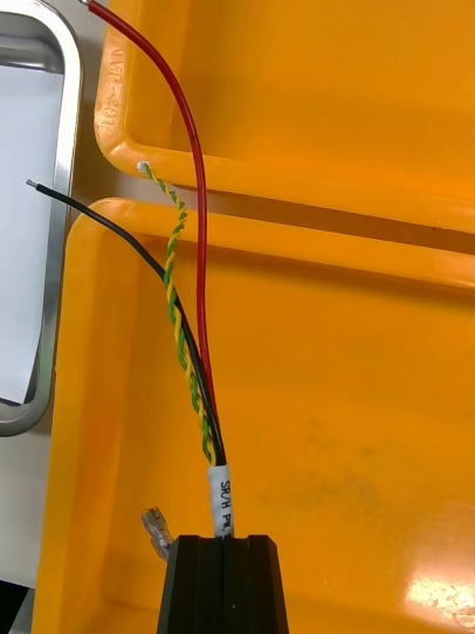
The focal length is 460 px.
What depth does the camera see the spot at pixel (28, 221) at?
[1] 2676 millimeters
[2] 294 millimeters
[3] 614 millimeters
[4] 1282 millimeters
2
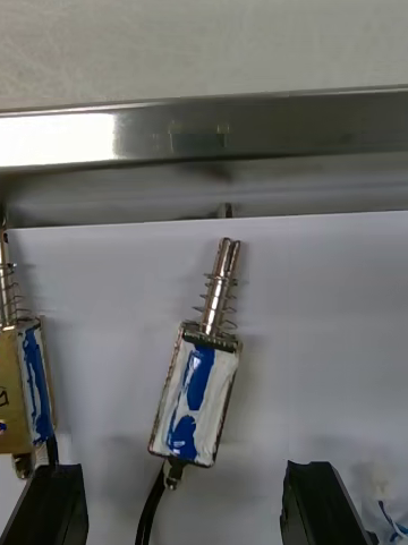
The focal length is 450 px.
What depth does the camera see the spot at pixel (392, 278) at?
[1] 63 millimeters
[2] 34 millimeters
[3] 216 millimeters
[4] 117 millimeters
4
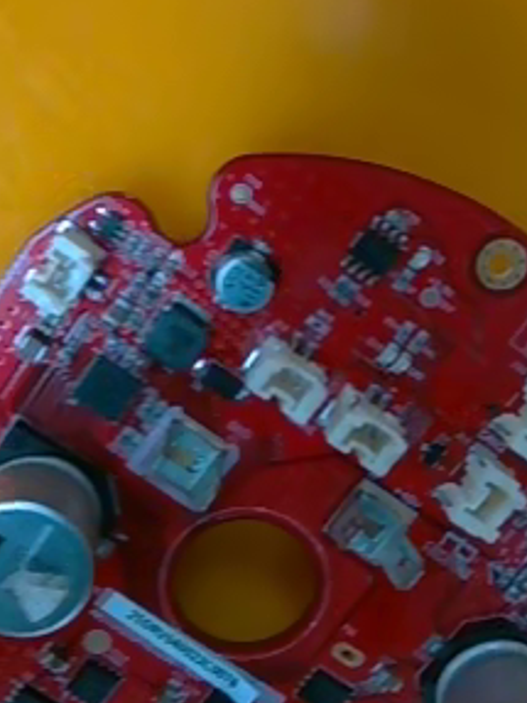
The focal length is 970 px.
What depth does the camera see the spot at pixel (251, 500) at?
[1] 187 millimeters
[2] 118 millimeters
2
